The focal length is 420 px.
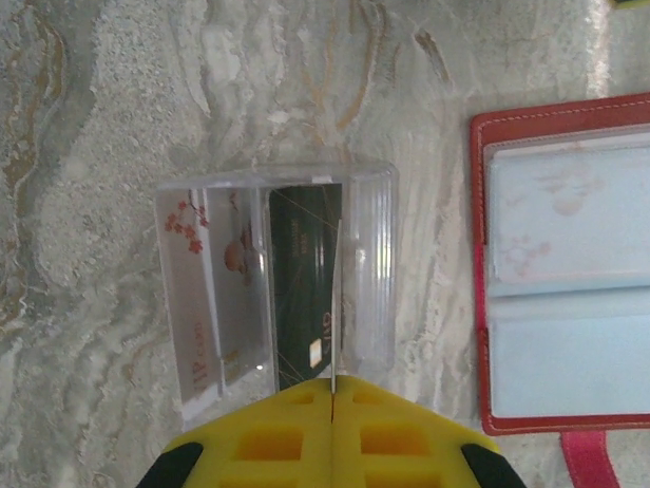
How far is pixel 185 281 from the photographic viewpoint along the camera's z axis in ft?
0.48

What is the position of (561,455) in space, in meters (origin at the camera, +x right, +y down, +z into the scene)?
(0.126, 0.112, 0.217)

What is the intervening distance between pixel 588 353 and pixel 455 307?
0.07m

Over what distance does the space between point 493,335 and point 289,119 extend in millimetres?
141

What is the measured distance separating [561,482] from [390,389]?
107 millimetres

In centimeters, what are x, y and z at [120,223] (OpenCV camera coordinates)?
(-10.4, -1.0, 20.9)

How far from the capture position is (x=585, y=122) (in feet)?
0.56

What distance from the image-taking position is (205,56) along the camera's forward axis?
0.607ft

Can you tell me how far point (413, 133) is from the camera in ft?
0.60

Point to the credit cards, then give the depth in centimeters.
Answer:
(300, 299), 16.4 centimeters

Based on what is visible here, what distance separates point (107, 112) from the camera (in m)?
0.20

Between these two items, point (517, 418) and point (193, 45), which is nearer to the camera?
point (193, 45)

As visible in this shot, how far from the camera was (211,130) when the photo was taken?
19.3cm

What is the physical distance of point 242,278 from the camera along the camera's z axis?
0.17 meters

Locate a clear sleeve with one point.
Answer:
(368, 262)

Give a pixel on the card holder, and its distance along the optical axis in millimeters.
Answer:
[477, 267], 194 millimeters

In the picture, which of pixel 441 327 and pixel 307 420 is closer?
pixel 307 420

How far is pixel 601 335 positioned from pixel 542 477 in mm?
90

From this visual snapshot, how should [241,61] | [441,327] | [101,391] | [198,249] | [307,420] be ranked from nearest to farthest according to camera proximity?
[307,420]
[198,249]
[241,61]
[441,327]
[101,391]

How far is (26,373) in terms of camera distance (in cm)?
23.9
